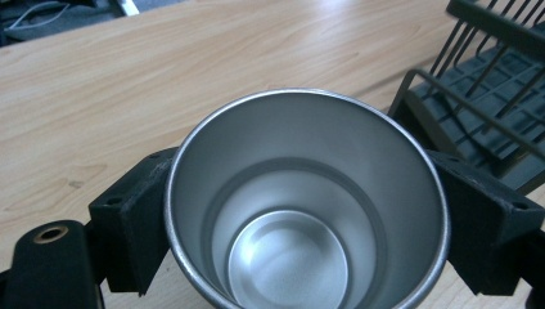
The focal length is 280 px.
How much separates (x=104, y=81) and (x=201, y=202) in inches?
8.82

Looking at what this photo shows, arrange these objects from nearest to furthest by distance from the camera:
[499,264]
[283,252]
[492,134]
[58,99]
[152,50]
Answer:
[499,264] → [283,252] → [492,134] → [58,99] → [152,50]

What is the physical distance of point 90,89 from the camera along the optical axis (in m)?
0.246

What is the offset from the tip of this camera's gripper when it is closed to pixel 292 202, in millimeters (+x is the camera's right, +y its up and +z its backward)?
(-1, -13, -8)

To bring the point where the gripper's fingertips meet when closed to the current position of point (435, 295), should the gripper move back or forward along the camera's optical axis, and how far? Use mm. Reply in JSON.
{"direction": "forward", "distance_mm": 39}

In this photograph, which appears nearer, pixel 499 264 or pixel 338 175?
pixel 499 264

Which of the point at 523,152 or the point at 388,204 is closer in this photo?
the point at 388,204

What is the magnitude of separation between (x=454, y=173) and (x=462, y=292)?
117mm

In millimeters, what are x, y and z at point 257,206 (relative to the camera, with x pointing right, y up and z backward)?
(-6, -22, -120)

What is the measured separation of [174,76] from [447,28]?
0.304m

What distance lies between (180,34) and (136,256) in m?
0.287

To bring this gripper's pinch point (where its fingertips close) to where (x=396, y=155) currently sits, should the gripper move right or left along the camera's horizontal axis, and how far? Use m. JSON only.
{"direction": "right", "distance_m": 0.027}

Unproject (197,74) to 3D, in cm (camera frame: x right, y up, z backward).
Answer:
(-7.0, 7.5, -26.0)

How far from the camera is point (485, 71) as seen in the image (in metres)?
0.171

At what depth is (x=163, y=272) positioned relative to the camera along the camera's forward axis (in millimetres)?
157

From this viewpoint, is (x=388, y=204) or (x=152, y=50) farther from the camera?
(x=152, y=50)

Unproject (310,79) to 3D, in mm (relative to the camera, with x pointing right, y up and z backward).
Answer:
(35, 70, -259)

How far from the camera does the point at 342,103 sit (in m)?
0.086

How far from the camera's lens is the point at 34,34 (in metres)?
1.390

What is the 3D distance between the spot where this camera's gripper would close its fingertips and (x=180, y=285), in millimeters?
97

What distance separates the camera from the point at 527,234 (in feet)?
0.207

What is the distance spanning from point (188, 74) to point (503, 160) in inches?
9.87

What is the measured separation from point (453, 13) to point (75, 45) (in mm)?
331

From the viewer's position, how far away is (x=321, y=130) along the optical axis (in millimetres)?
94

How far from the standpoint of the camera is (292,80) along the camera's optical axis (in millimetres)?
257

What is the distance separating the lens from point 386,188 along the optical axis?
89mm

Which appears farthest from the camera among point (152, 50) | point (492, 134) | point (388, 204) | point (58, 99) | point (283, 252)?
point (152, 50)
